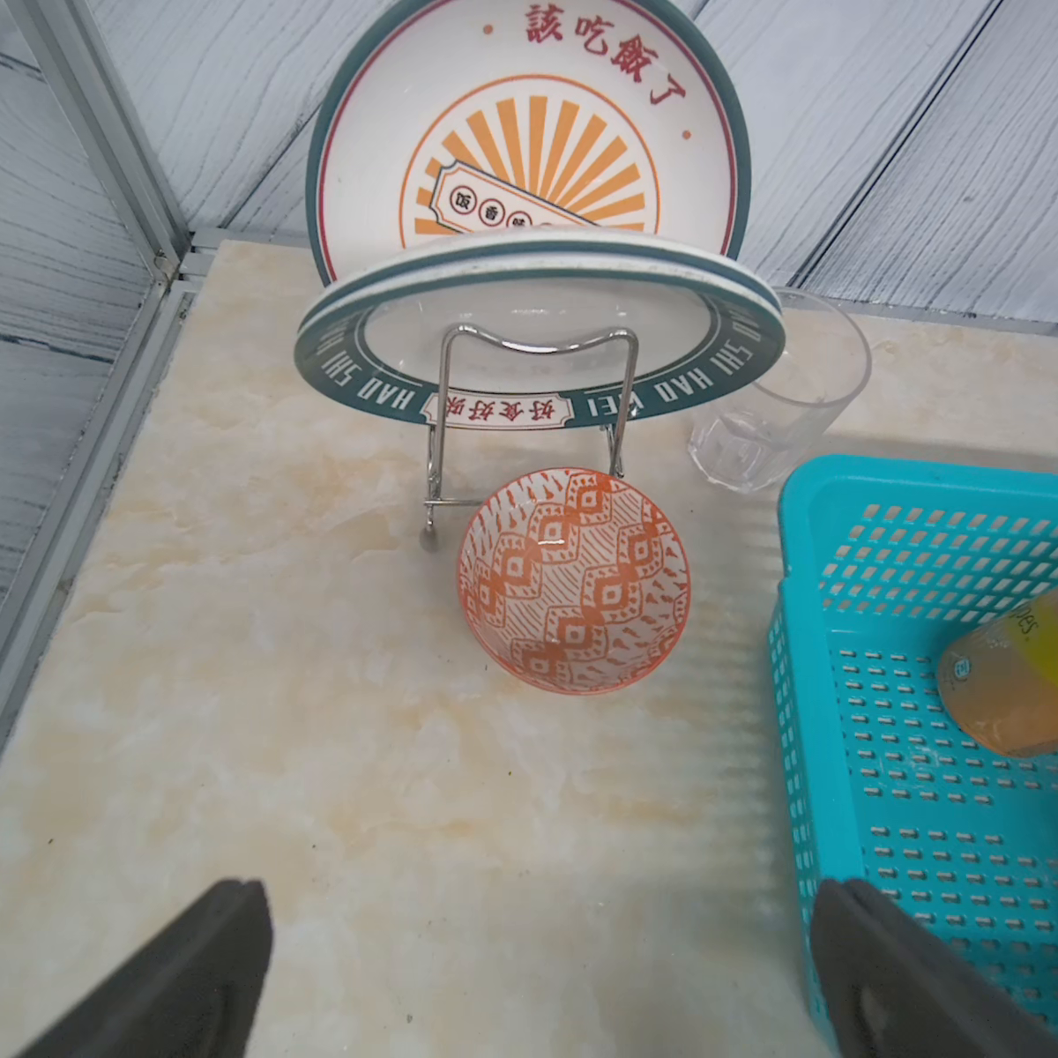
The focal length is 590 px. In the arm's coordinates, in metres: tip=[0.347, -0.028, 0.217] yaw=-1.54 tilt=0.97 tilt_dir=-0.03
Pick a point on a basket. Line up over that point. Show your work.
Basket: at (993, 843)
Where the gripper would land: (485, 900)
Error right in the image ≈ 0.261 m
Error up in the image ≈ 0.025 m
Image right, in the arm's axes = (cos(yaw), sin(yaw)) = (cos(-1.54), sin(-1.54)) = (0.031, -1.000)
Image up, in the arm's axes = (-sin(yaw), cos(yaw)) = (1.000, 0.031)
Move = error right × image right + error up × image up = 0.261 × (0.031, -1.000) + 0.025 × (1.000, 0.031) = (0.033, -0.260) m
Goal = tip + move = (0.347, -0.028) + (0.033, -0.260) = (0.380, -0.288) m
Distance to move = √(0.033² + (-0.260)²) = 0.262 m
Lined up before the move (within 0.02 m)? 0.262 ≥ 0.02, so no
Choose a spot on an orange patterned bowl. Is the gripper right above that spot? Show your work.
Orange patterned bowl: at (569, 567)
Where the gripper would land: (485, 900)
Error right in the image ≈ 0.044 m
Error up in the image ≈ 0.157 m
Image right, in the arm's axes = (cos(yaw), sin(yaw)) = (cos(-1.54), sin(-1.54)) = (0.031, -1.000)
Image up, in the arm's axes = (-sin(yaw), cos(yaw)) = (1.000, 0.031)
Move = error right × image right + error up × image up = 0.044 × (0.031, -1.000) + 0.157 × (1.000, 0.031) = (0.158, -0.039) m
Goal = tip + move = (0.347, -0.028) + (0.158, -0.039) = (0.505, -0.067) m
Distance to move = √(0.158² + (-0.039)²) = 0.163 m
Lined up (within 0.02 m)? 0.163 ≥ 0.02, so no
